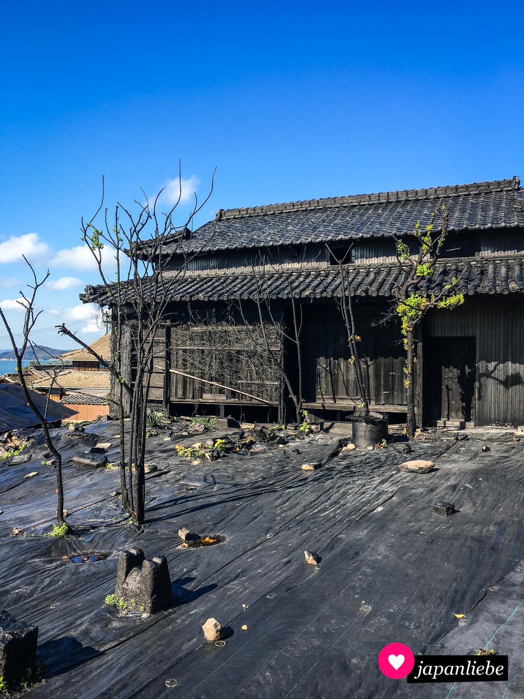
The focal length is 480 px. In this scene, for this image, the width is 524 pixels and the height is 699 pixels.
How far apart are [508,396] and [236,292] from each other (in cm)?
636

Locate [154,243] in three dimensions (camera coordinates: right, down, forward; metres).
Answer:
(-1.35, -1.33, 5.96)

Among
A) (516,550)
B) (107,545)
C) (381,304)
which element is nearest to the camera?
(516,550)

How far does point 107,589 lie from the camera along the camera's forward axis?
14.5 feet

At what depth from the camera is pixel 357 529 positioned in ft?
16.8

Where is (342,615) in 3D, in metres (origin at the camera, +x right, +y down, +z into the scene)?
(0.60, 1.99, 3.56)

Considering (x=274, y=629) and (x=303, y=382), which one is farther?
(x=303, y=382)

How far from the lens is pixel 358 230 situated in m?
12.4

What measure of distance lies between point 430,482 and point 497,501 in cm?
102

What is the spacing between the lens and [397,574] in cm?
411

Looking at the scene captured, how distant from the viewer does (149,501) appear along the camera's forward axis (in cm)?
676

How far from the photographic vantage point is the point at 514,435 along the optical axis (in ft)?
29.5

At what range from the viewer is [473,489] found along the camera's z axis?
6.08 meters

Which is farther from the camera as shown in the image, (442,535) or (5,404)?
(5,404)

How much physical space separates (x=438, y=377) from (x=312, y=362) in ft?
9.46

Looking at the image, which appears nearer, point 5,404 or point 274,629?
point 274,629

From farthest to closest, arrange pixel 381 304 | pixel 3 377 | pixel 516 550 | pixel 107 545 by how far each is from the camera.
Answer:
pixel 3 377 → pixel 381 304 → pixel 107 545 → pixel 516 550

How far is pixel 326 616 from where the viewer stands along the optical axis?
3564 millimetres

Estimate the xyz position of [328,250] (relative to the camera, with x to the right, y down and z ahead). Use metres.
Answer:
(1.71, -2.53, 12.20)

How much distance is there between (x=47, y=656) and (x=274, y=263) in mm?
10708

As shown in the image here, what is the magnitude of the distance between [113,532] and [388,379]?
7054 mm

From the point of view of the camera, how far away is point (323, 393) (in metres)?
11.5

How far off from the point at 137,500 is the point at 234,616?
2.53 m
